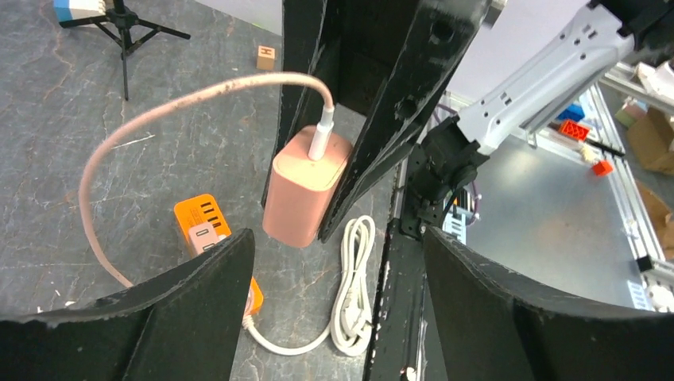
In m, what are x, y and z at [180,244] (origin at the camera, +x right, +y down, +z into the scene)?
(-0.200, 0.066, 0.422)

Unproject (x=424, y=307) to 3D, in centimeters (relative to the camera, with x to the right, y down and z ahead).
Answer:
(11.3, 16.1, 47.6)

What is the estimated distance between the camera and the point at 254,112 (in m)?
0.574

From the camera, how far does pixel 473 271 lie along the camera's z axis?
95mm

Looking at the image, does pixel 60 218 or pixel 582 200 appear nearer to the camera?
pixel 60 218

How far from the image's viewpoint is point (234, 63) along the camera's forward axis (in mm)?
622

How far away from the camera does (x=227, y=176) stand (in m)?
0.494

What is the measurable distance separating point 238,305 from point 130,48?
58.7cm

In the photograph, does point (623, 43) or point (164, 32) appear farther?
point (164, 32)

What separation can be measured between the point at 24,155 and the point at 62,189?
6.8 cm

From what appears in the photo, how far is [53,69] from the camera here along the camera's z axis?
0.499m

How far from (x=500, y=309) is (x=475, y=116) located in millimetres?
414

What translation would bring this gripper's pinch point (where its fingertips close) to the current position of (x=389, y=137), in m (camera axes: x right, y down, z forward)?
(0.022, -0.042, -0.001)

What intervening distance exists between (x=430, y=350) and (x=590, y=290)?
346mm

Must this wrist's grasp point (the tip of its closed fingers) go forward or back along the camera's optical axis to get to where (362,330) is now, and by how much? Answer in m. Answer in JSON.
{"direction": "forward", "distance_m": 0.270}

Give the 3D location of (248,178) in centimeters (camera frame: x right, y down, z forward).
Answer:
(-13.8, -1.8, 50.2)

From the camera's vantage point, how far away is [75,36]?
0.544m

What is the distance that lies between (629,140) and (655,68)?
192.3cm

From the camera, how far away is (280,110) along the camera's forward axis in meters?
0.157

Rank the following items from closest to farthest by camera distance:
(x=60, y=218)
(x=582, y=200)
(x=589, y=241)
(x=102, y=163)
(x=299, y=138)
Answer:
(x=299, y=138) < (x=60, y=218) < (x=102, y=163) < (x=589, y=241) < (x=582, y=200)

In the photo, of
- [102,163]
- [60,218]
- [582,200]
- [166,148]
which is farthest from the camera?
[582,200]

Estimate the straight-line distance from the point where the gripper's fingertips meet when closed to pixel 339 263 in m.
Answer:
0.336

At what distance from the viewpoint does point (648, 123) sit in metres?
2.512

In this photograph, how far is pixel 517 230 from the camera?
61.2 centimetres

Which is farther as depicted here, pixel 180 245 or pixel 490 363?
pixel 180 245

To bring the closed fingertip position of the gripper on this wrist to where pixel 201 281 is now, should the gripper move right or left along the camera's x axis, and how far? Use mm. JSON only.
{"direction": "left", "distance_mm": 36}

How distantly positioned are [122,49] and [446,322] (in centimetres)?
59.3
